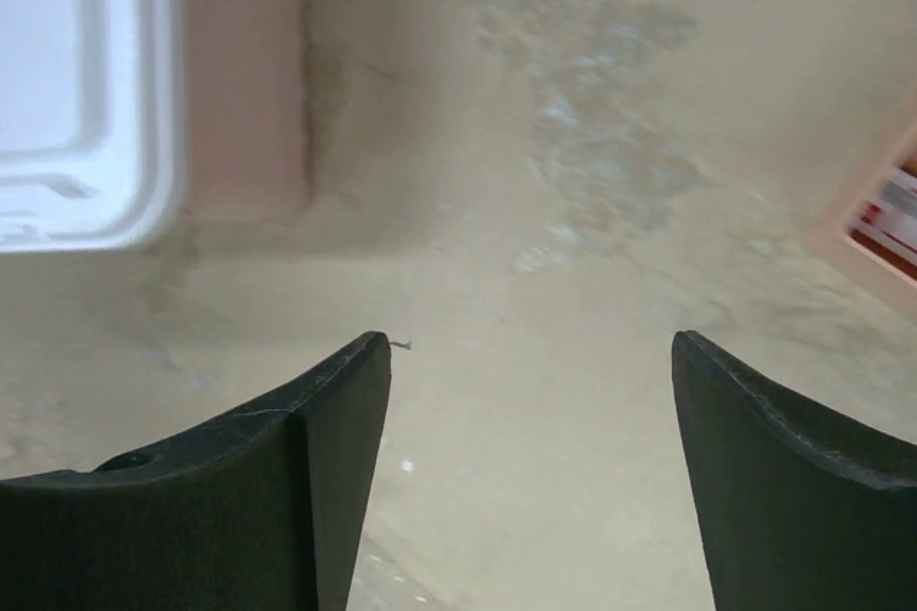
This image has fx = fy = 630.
1. Where does the white lid sit laterally compared with the fingertips (millimetres)? Roughly is fine.
197 mm to the left.
2. How far forward until the jaws are level with the white lid (millimetres)? Roughly is fine.
145 mm.
